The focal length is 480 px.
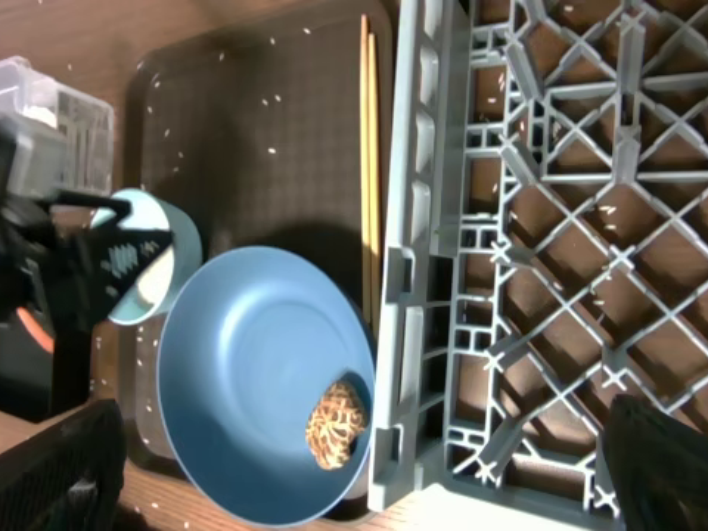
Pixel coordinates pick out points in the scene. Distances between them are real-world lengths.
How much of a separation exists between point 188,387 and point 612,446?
0.37 metres

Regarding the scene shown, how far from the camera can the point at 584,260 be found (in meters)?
0.29

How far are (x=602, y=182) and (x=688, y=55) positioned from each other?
0.272 feet

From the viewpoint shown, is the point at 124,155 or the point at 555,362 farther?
the point at 124,155

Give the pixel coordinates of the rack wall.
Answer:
(409, 221)

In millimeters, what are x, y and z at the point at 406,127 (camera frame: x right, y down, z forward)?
(28, -72, 250)

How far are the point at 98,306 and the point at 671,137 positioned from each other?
1.210ft

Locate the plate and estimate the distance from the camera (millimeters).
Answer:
(255, 368), 406 millimeters

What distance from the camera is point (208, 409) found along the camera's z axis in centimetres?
40.5

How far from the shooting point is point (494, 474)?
0.949 ft

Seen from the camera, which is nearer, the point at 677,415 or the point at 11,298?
the point at 677,415

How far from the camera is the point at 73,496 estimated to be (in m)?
0.07

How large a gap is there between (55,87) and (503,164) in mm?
421

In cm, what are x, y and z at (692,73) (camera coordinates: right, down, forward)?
(19.2, -10.9, 26.2)

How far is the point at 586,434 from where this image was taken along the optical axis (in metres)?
0.10

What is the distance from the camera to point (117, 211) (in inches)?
15.12

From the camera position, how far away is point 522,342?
29.7 cm

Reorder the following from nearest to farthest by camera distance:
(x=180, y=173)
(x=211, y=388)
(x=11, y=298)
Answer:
(x=11, y=298) < (x=211, y=388) < (x=180, y=173)

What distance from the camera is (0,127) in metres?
0.27
